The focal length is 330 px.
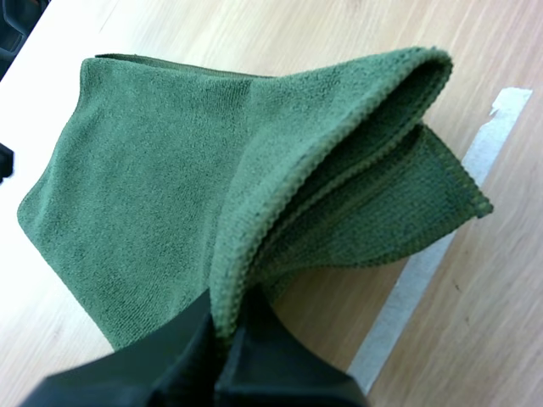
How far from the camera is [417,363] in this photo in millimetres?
135

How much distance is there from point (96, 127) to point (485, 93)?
0.275 metres

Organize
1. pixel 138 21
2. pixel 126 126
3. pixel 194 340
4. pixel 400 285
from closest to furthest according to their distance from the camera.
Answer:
pixel 194 340 → pixel 400 285 → pixel 126 126 → pixel 138 21

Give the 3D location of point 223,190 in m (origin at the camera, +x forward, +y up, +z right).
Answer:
(0.192, 0.009, -0.030)

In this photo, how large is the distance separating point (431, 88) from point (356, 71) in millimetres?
25

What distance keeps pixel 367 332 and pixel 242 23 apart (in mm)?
246

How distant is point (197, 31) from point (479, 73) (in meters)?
0.235

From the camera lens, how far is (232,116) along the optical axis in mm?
206

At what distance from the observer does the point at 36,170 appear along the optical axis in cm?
36.8

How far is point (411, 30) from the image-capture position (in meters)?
0.185

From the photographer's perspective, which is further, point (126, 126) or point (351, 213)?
point (126, 126)

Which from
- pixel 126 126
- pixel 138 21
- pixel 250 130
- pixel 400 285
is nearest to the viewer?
pixel 400 285

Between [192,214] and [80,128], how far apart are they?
6.28 inches

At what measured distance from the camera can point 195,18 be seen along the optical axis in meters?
0.301

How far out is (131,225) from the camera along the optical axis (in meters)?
0.219

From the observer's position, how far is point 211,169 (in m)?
0.203

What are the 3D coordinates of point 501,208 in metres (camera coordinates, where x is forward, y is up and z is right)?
(0.137, -0.001, 0.096)

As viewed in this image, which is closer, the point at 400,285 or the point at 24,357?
the point at 400,285

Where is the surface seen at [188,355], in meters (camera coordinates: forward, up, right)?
(0.064, -0.029, -0.017)

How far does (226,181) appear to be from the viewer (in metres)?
0.193

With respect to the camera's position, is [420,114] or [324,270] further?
[324,270]

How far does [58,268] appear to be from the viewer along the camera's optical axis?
0.761ft

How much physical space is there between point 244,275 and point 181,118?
0.170 metres
